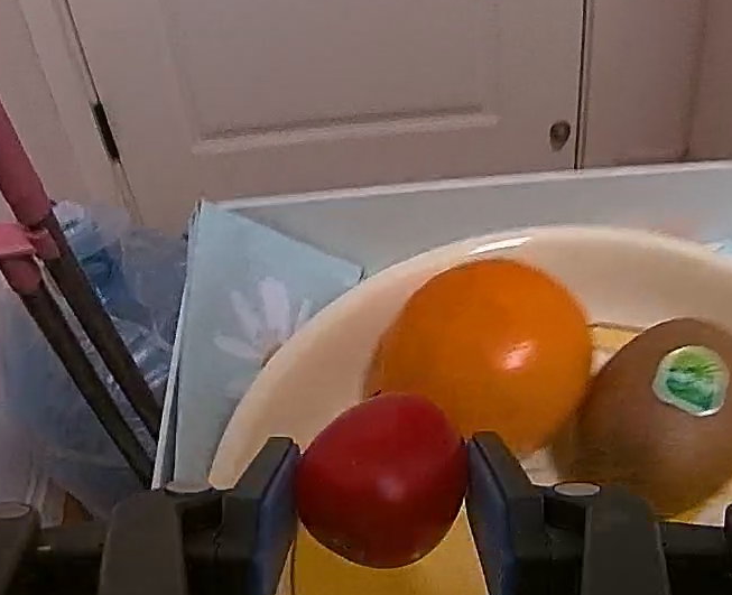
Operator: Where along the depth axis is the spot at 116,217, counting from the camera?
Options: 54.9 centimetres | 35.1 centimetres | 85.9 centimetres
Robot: 85.9 centimetres
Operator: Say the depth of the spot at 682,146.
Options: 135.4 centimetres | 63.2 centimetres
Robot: 135.4 centimetres
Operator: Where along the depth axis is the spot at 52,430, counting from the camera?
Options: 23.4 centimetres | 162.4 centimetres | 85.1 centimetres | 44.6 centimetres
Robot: 85.1 centimetres
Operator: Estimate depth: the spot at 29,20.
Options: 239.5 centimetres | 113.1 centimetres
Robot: 113.1 centimetres
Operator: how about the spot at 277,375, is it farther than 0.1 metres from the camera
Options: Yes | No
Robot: Yes
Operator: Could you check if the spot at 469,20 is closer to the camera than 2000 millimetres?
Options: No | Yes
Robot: Yes
